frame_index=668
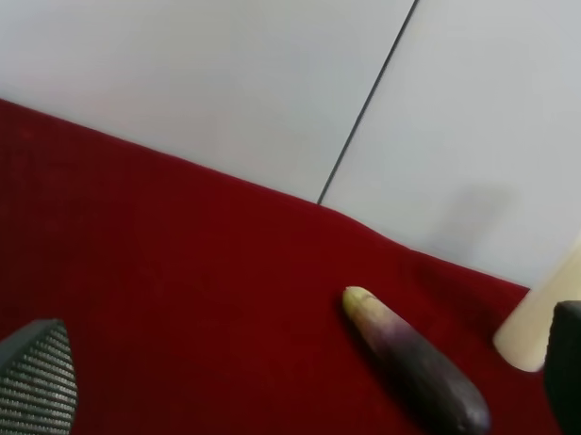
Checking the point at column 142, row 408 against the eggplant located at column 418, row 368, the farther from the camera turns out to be the eggplant located at column 418, row 368.
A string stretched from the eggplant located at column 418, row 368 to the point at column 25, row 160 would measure 14.6 inches.
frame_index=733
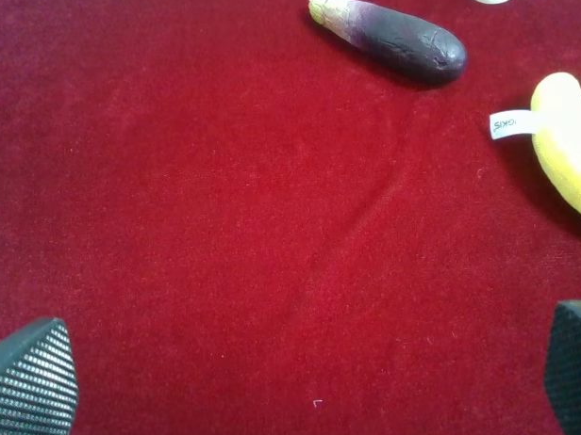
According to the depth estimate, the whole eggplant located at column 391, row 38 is 18.7 inches from the camera.
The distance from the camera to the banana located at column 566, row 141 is 16.7 inches.
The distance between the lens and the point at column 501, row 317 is 15.2 inches.
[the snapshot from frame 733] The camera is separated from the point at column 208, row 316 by 15.0 inches.
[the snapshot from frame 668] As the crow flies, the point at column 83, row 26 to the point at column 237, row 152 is 7.1 inches.
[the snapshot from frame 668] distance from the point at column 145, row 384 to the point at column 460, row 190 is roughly 14.5 inches
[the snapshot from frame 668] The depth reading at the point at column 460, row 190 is 23.4 inches.
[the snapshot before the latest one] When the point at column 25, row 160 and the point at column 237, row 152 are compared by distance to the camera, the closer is the point at column 25, row 160.
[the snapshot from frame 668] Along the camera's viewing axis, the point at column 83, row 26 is 20.2 inches out.
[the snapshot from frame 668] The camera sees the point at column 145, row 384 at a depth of 15.3 inches.
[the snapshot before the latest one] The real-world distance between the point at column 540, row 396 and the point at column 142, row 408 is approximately 13.7 inches.
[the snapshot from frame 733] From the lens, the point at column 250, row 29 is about 20.8 inches away.
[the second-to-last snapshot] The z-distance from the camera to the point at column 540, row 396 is 20.3 inches.
